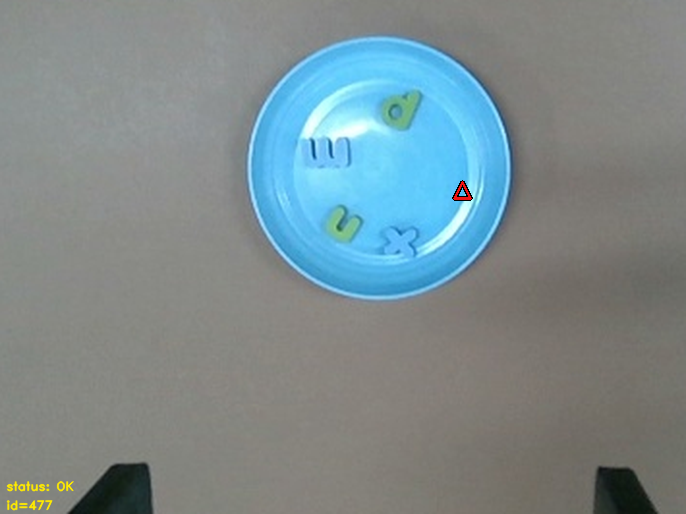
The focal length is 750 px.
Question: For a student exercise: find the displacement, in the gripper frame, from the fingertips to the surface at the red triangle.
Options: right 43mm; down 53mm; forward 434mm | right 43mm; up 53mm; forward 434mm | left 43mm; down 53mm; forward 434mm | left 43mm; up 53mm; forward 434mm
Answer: right 43mm; up 53mm; forward 434mm

